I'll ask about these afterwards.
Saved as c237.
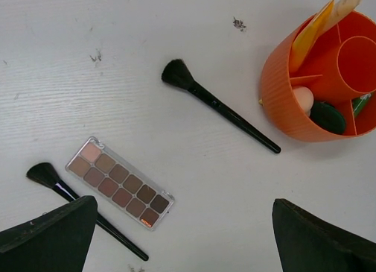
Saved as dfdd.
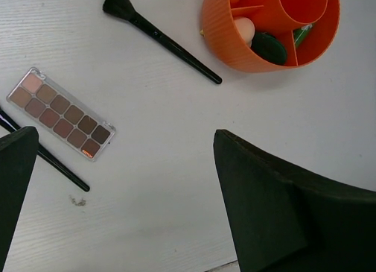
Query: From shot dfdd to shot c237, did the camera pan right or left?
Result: Left
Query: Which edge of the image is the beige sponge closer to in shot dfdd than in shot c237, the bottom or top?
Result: Top
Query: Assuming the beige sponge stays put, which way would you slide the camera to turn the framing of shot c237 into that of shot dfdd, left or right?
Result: Right
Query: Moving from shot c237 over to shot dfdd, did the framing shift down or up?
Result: Down
